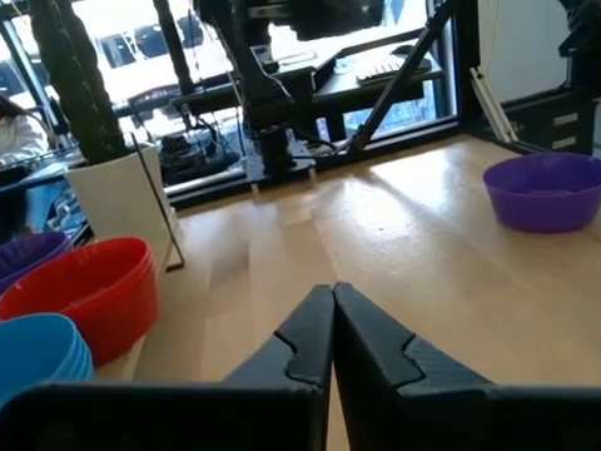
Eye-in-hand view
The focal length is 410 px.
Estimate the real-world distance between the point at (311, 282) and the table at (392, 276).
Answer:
around 3.4 inches
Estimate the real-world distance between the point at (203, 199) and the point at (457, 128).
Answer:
around 19.6 inches
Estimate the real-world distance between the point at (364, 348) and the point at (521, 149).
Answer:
around 26.4 inches
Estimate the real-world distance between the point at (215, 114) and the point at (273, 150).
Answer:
around 24.1 inches
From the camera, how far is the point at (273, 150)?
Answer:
around 28.8 inches
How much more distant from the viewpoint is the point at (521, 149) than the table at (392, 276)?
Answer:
around 8.7 inches
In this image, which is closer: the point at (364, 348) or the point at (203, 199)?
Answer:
the point at (364, 348)
